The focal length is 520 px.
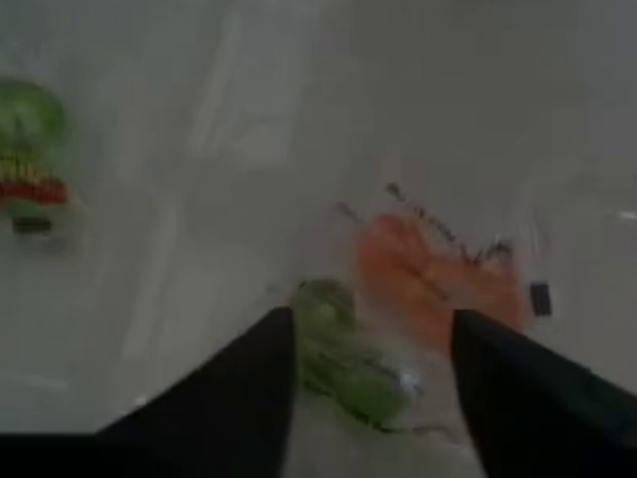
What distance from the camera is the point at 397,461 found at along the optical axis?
123 millimetres

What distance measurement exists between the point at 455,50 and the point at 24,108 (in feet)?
0.458

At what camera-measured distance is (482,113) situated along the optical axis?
171 millimetres

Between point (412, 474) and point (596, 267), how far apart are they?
0.270ft

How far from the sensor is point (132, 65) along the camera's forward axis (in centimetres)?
16.4

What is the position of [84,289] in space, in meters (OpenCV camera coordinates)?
(-0.060, 0.013, 0.134)

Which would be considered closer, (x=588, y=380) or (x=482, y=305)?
(x=588, y=380)

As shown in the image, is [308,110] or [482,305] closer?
[482,305]

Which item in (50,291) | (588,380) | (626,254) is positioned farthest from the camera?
(626,254)

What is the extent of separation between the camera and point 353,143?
0.528 feet

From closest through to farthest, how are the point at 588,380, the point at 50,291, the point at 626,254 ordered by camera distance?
the point at 588,380 < the point at 50,291 < the point at 626,254

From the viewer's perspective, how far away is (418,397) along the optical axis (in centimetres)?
12.7

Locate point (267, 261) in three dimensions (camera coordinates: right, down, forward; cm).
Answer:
(-1.4, 0.6, 14.2)

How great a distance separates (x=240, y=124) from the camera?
0.523 ft

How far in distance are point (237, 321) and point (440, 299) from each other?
0.055m

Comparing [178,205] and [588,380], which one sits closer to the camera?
[588,380]

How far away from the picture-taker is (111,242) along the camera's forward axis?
140mm

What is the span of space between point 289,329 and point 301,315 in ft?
0.124

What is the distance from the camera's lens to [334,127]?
0.163 meters

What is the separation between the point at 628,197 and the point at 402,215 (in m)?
0.076

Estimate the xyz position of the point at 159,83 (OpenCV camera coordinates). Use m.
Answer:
(-0.050, -0.049, 0.163)

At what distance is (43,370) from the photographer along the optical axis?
124 mm
